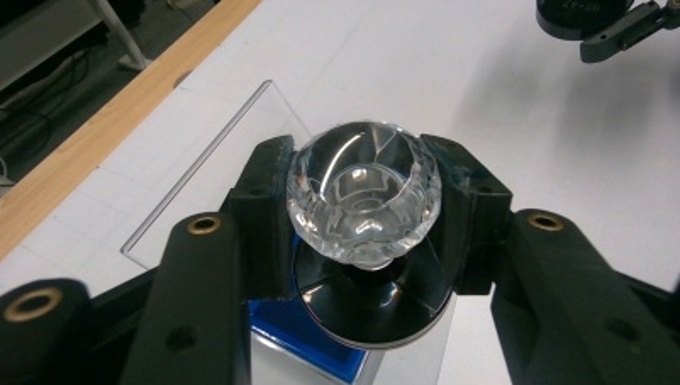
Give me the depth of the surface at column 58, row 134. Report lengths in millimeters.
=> Seen from the camera, the surface at column 58, row 134 lies at a depth of 1446 millimeters.
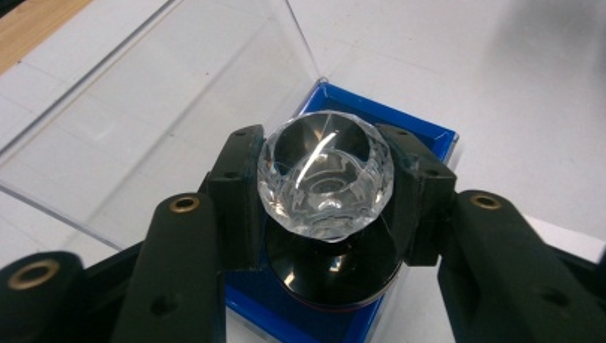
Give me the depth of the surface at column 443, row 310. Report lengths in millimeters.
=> Seen from the camera, the surface at column 443, row 310 lies at a depth of 148 millimeters.
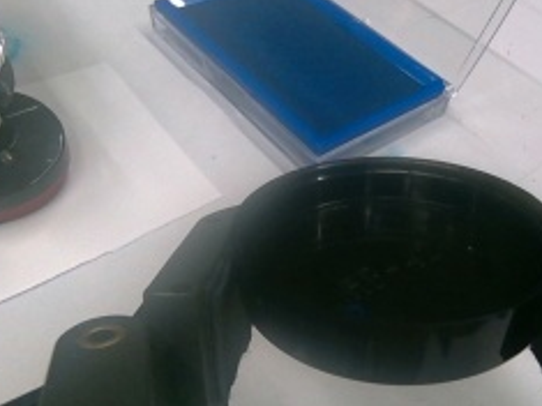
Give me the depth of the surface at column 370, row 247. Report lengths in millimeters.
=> Seen from the camera, the surface at column 370, row 247 lies at a depth of 122 millimeters.
